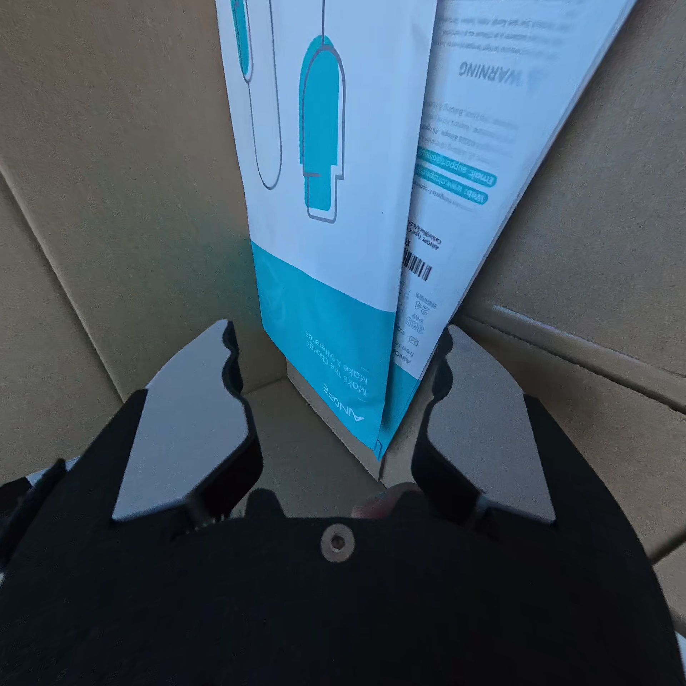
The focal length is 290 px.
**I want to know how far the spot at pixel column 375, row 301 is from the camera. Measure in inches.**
6.4 in or so.

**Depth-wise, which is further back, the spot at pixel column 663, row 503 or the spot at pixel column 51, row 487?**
My answer is the spot at pixel column 51, row 487.

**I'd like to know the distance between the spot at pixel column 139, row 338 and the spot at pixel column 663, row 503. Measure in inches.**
Close to 12.9 in.

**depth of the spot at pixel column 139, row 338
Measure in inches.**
The depth is 9.9 in.

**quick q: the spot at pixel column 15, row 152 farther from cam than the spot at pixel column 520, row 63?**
yes

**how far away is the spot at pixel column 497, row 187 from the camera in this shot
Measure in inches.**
It's roughly 4.0 in from the lens.

